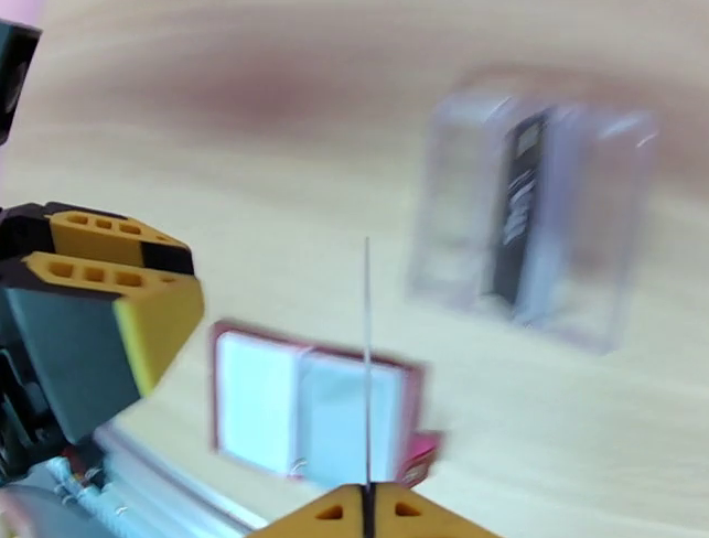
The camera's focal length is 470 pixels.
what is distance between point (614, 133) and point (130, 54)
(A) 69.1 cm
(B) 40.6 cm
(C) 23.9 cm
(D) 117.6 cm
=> B
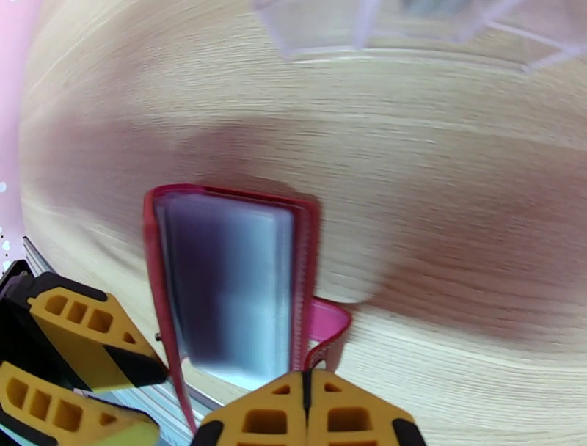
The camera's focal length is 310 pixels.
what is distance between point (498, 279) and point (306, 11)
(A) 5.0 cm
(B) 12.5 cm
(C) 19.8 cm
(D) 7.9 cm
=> B
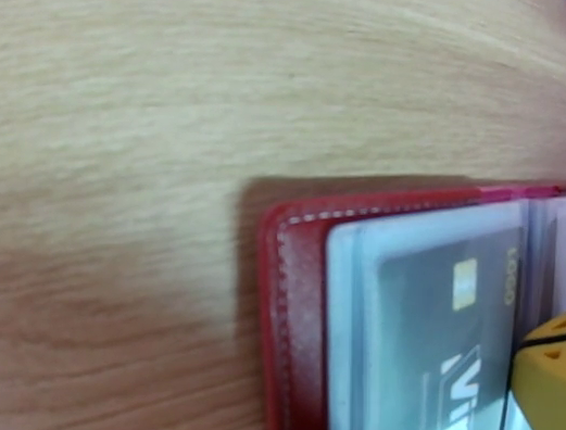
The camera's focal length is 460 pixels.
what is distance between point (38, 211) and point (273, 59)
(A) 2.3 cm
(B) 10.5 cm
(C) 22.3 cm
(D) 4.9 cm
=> D
